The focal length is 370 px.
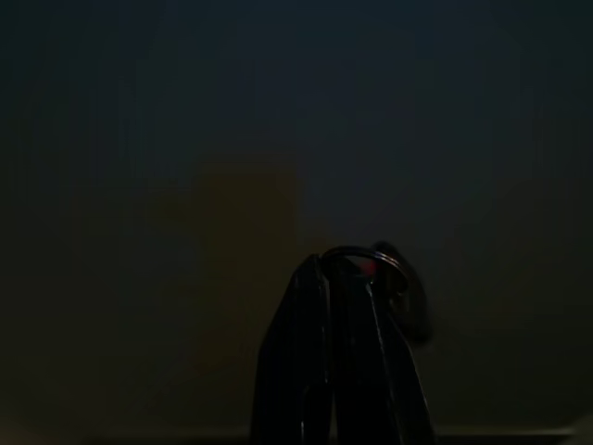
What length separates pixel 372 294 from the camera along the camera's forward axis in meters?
0.077

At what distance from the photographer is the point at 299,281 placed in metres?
0.094

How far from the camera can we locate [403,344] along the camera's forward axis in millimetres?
73

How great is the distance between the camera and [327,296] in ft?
0.293

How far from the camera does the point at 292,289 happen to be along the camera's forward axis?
94mm
